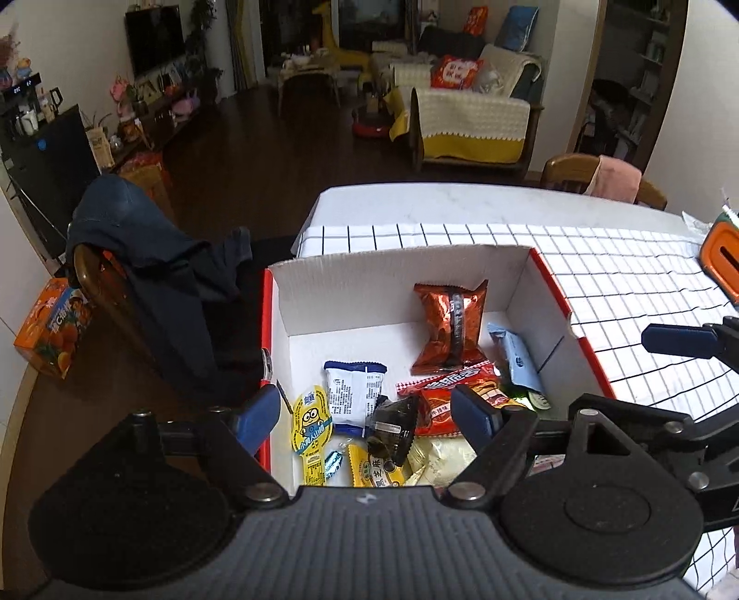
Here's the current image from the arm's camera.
1. Is it the case that the spot at <632, 111> is closer to the camera than the spot at <259, 225>? Reply YES or NO.
NO.
2. Say which is nearer to the lens: the spot at <289, 207> or the spot at <287, 75>.
spot at <289, 207>
3. At what distance from the camera does the spot at <250, 148> appear? I need it in centimetres. A rough figure will do.
236
4. Please verify whether the lens is less than 100 cm from the spot at <280, 152>. Reply YES or NO.
NO.
5. The spot at <458, 19> is how far from the spot at <250, 148>? I need it in centimetres. A rough figure will do.
259
6. Can you measure the spot at <259, 225> to the spot at <287, 75>? I need it in centimetres. A rough figure will do.
189
7. For this image, determine the depth of the spot at <458, 19>. I need it in centimetres. A rough figure will do.
258
